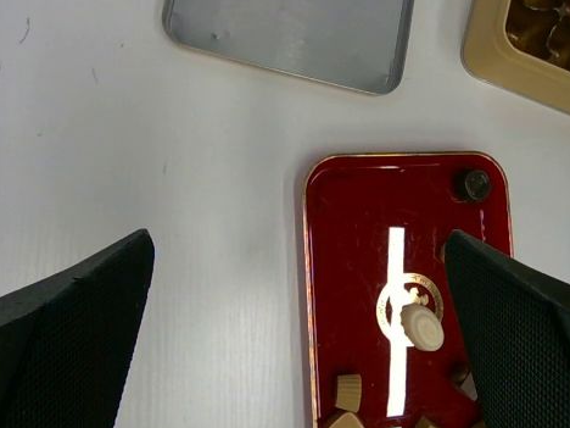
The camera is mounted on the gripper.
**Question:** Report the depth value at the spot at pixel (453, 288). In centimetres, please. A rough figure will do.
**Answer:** 14 centimeters

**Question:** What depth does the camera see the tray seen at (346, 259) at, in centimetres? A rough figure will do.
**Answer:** 36 centimeters

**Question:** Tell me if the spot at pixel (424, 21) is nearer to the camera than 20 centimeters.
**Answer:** no

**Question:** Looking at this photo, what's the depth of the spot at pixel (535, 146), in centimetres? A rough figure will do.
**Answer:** 40 centimeters

